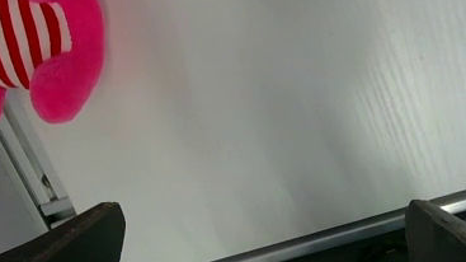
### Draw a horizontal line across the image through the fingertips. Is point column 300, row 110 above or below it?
In the image, point column 300, row 110 is above the fingertips.

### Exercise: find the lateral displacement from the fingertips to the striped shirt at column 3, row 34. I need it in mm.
Taken left-right from the claw, the striped shirt at column 3, row 34 is located 157 mm to the left.

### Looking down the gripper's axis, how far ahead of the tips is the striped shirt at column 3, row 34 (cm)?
The forward offset of the striped shirt at column 3, row 34 from the gripper's fingertips along the gripper's pointing direction is 16.1 cm.

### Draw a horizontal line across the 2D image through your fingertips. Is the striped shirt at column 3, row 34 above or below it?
In the 2D image, the striped shirt at column 3, row 34 is above the fingertips.

